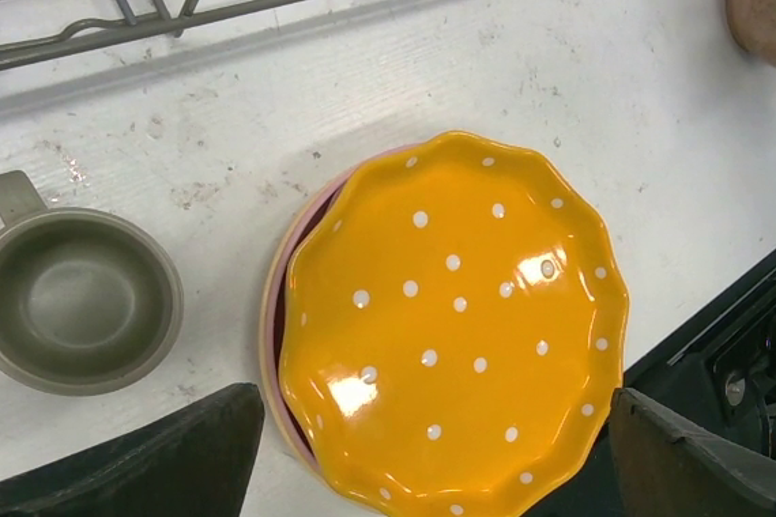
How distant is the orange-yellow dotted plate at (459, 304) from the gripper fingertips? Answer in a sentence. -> The orange-yellow dotted plate sits 15 centimeters from the gripper's fingertips.
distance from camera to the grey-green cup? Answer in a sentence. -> From where the picture was taken, the grey-green cup is about 24 centimeters away.
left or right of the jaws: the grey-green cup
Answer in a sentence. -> To grasp the grey-green cup, the jaws have to slide left.
